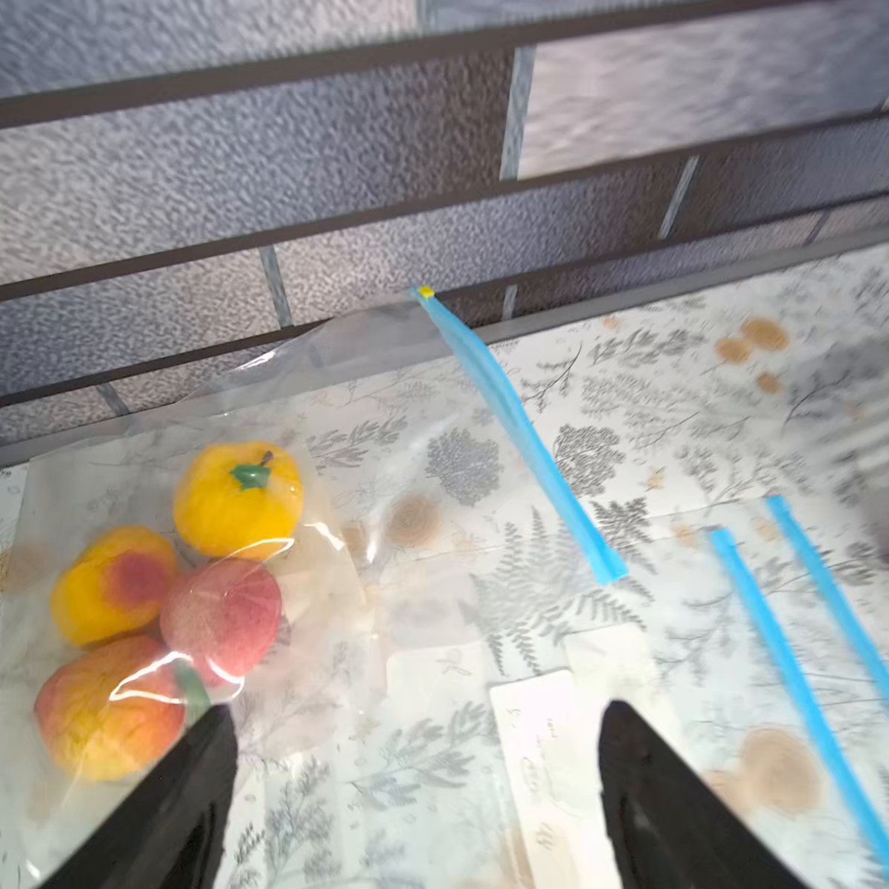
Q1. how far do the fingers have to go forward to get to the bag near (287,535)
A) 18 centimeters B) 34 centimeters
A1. A

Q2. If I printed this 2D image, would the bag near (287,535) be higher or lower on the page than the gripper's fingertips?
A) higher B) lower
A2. A

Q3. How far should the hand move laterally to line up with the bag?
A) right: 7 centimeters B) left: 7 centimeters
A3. B

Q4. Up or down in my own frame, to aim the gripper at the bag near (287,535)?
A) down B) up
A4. A

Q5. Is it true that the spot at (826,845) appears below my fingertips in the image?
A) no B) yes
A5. B

